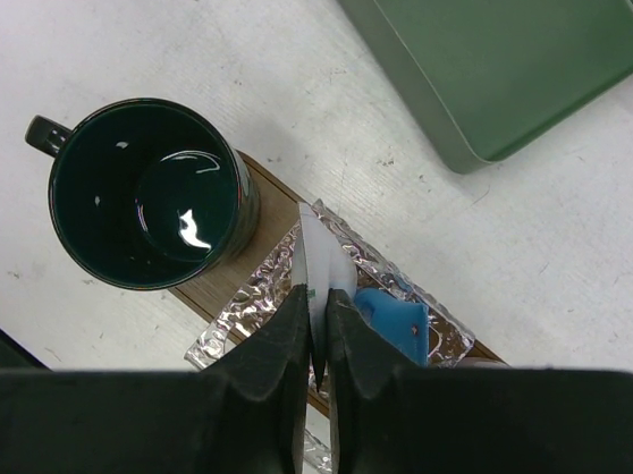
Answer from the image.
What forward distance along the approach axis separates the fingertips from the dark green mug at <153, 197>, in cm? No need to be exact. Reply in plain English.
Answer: The along-axis distance from the fingertips to the dark green mug at <153, 197> works out to 12 cm.
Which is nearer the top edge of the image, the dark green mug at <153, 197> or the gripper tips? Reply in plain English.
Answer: The dark green mug at <153, 197> is nearer the top of the image than the gripper tips.
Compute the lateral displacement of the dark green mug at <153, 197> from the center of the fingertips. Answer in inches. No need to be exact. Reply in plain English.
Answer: The arm's lateral step to align the jaws with the dark green mug at <153, 197> is 4 in left.
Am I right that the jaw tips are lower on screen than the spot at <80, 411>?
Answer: No.
